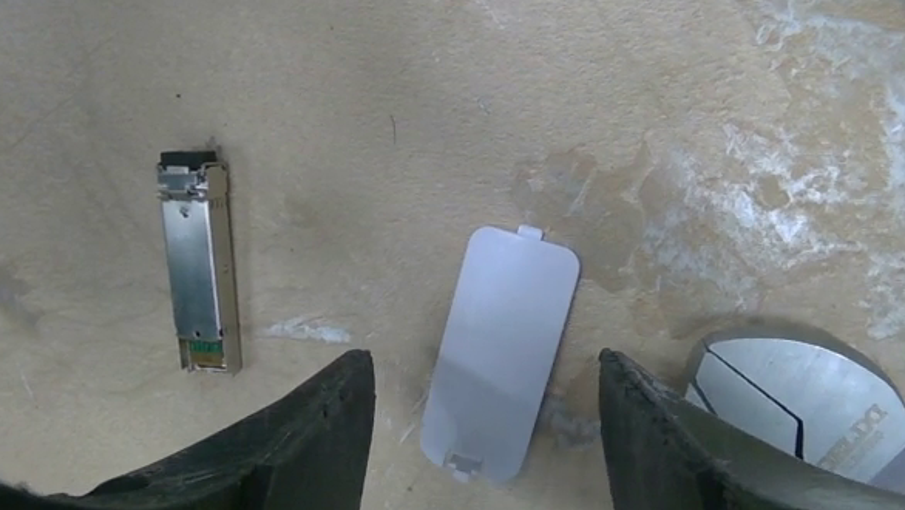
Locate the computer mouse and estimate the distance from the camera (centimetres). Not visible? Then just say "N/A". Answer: (800,404), 14 centimeters
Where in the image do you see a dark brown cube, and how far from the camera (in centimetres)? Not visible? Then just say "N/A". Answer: N/A
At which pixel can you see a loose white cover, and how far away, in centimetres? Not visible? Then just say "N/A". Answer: (502,350), 16 centimeters
